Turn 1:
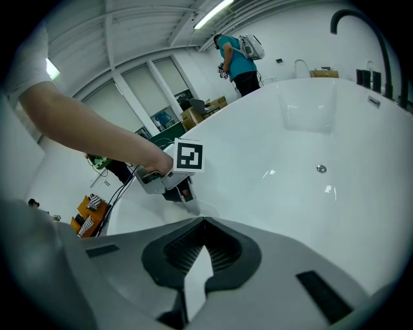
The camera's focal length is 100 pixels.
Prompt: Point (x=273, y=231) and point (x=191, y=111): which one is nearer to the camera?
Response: Point (x=273, y=231) is the nearer one.

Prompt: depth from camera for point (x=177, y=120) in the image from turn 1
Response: I'd estimate 262.5 centimeters.

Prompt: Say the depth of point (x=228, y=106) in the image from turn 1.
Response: 39.2 centimeters or so.

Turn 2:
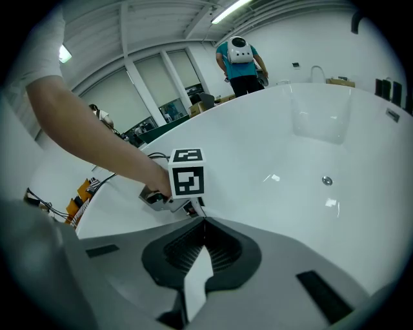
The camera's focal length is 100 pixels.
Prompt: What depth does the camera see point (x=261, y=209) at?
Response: Its depth is about 39.8 centimeters.

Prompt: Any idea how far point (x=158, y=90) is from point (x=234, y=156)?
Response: 277.6 centimeters or so.

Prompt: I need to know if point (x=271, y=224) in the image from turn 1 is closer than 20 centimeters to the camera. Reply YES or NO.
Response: NO.

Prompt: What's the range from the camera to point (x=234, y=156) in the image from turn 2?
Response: Roughly 39.4 centimeters.

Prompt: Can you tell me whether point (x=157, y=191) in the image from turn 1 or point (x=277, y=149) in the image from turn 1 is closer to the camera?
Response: Closer: point (x=157, y=191) in the image from turn 1

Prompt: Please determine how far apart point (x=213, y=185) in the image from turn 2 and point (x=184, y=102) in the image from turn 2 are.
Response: Estimated: 280.1 centimeters.

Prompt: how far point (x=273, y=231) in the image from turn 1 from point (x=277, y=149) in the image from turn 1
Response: I'd say 57.5 centimeters.

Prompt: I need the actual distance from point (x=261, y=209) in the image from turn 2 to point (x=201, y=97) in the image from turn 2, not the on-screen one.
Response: Close to 212.6 centimeters.

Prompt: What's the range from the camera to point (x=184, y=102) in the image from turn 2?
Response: Point (x=184, y=102) in the image from turn 2 sits about 234.7 centimeters away.

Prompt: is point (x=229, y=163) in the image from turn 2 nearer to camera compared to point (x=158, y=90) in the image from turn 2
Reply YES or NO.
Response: YES.

